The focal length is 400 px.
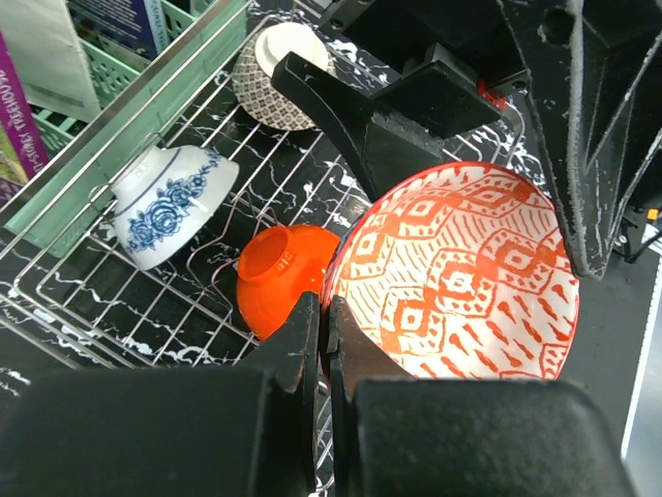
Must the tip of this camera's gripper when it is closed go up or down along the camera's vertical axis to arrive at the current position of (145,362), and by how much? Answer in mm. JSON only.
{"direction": "down", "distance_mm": 82}

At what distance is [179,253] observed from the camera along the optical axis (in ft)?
1.31

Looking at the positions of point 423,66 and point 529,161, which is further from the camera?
point 529,161

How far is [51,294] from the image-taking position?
1.196 feet

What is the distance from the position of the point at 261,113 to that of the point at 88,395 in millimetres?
421

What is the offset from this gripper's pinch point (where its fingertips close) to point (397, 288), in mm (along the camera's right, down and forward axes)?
(29, -4, 20)

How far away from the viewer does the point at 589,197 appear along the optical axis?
126 millimetres

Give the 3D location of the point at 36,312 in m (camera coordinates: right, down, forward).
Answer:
(-0.266, 0.054, 0.359)

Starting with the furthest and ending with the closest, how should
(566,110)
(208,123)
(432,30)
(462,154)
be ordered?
1. (462,154)
2. (208,123)
3. (432,30)
4. (566,110)

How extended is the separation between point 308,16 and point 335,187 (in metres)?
0.24

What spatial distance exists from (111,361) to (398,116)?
326 millimetres

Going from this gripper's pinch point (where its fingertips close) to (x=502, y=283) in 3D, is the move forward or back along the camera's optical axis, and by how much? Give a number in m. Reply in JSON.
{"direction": "forward", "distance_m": 0.028}

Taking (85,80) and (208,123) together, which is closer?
(85,80)

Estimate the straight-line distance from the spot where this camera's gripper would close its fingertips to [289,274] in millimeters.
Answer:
157

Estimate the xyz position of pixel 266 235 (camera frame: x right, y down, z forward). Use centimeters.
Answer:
(-5.3, -1.4, 32.7)

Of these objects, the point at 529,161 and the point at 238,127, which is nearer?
the point at 238,127

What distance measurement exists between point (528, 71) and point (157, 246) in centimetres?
25.7

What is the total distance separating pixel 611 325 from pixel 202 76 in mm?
561

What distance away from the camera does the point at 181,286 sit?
0.39m

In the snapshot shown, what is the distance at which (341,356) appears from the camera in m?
0.09

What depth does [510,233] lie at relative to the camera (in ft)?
0.56

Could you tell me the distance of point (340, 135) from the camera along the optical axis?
19.4cm

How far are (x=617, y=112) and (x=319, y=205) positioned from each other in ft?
1.11

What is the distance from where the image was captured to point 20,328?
350mm

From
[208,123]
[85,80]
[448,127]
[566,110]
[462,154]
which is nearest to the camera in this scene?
[566,110]

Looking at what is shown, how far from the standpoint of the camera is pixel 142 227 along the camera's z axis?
0.29 meters

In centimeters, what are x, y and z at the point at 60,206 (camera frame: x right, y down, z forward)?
(-22.5, -3.8, 32.9)
